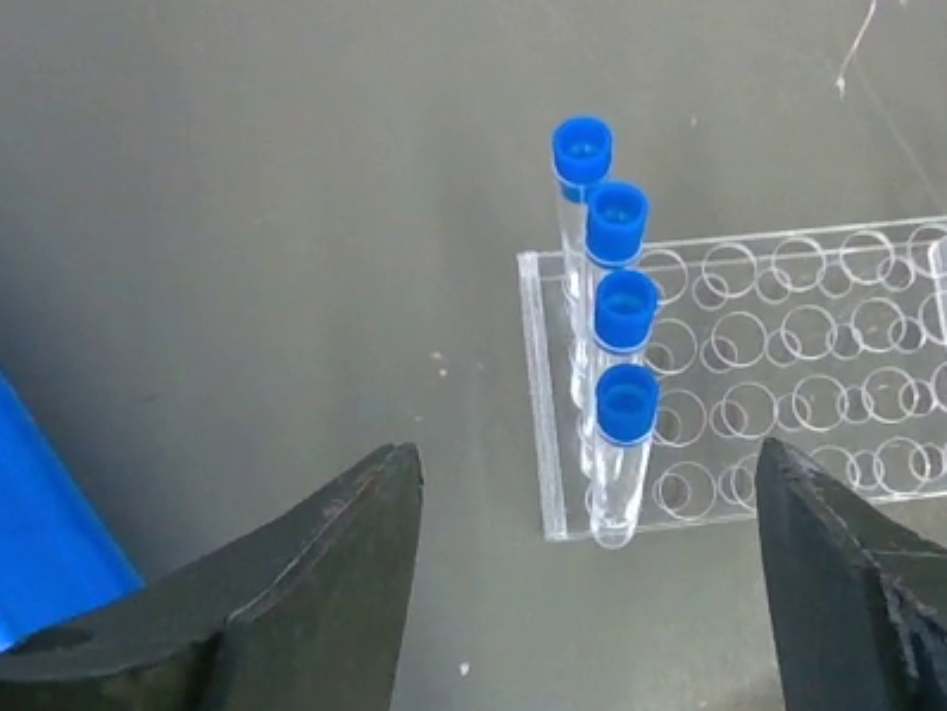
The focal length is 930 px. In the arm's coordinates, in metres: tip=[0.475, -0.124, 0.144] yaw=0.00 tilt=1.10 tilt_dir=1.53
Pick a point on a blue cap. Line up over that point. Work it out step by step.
Blue cap: at (626, 388)
Going straight down, the gripper lands at: (561, 512)
Gap right in the image ≈ 0.011 m
Gap up in the image ≈ 0.020 m
Image right, in the arm's axes = (cos(yaw), sin(yaw)) = (cos(0.00), sin(0.00)) = (1.000, 0.000)
Image up, in the arm's axes = (-sin(yaw), cos(yaw)) = (0.000, 1.000)
Move = gap right × image right + gap up × image up = 0.011 × (1.000, 0.000) + 0.020 × (0.000, 1.000) = (0.011, 0.020) m
Target = tip + move = (0.475, -0.124) + (0.011, 0.020) = (0.486, -0.104) m
Length of the move = √(0.011² + 0.020²) = 0.023 m
Lined up before moving (within 0.02 m)? 0.023 ≥ 0.02, so no
